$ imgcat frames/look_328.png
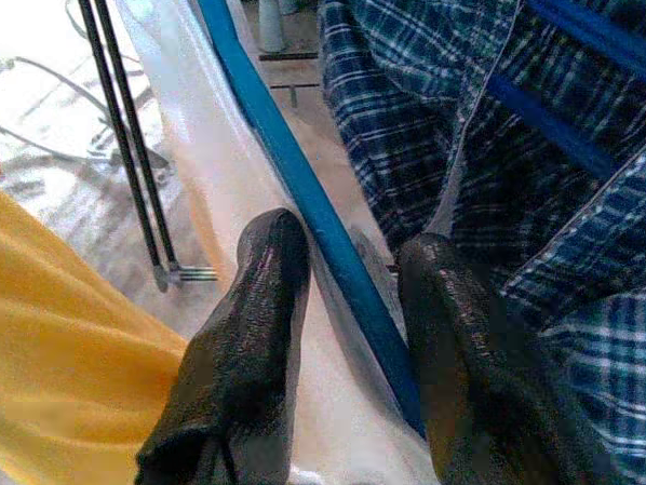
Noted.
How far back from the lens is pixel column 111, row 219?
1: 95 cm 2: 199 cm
1
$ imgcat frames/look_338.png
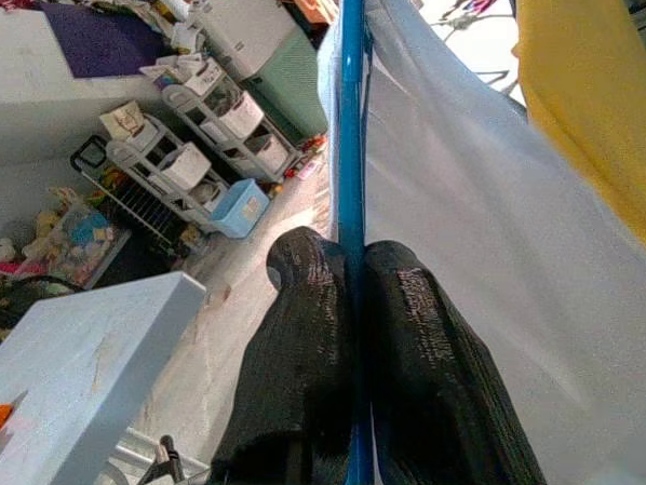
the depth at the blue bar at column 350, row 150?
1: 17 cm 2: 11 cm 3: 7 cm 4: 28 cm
2
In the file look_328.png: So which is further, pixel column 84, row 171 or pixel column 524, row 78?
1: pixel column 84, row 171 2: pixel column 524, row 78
1
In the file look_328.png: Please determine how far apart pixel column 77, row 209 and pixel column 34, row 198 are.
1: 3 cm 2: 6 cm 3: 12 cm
3
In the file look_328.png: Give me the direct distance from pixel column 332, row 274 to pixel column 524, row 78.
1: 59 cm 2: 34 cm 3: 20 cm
3
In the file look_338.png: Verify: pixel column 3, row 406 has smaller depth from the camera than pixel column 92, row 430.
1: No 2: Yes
1
